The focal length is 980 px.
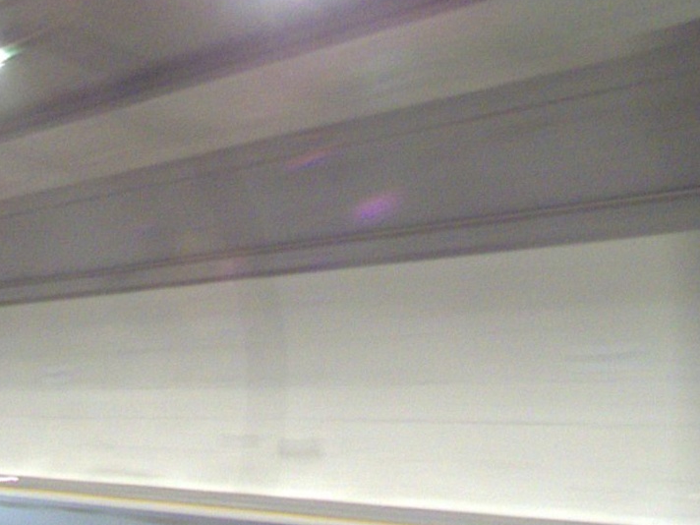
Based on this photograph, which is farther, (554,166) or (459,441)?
(459,441)

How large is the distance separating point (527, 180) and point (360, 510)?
4159 millimetres

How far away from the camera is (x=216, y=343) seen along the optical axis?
14.2 meters

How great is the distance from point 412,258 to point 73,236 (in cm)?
618

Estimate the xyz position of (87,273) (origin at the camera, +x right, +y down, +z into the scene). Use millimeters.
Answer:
(-4196, 183, 15592)

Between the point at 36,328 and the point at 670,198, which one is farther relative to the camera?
the point at 36,328

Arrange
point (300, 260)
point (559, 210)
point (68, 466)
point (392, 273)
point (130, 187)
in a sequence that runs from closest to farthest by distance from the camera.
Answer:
point (559, 210)
point (392, 273)
point (300, 260)
point (130, 187)
point (68, 466)

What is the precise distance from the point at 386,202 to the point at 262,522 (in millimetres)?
3979

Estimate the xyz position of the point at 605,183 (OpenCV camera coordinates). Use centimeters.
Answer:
(262, -78, 1037)

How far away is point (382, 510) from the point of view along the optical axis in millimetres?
11457

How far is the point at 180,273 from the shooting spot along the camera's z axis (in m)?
14.4

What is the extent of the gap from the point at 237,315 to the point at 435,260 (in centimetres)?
343

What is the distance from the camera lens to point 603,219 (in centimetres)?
1054

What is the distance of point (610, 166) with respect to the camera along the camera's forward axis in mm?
10300

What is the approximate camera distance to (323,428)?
42.1 feet

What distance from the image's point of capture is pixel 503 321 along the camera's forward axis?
1139cm

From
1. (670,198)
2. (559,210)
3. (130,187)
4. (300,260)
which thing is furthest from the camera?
(130,187)

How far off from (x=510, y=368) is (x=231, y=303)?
4.45 metres

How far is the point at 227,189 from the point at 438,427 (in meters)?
4.22

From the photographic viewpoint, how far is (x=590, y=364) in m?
10.7

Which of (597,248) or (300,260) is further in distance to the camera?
(300,260)

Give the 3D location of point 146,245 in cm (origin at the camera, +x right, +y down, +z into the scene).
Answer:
(-303, -23, 1462)

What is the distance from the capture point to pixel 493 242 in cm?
1136
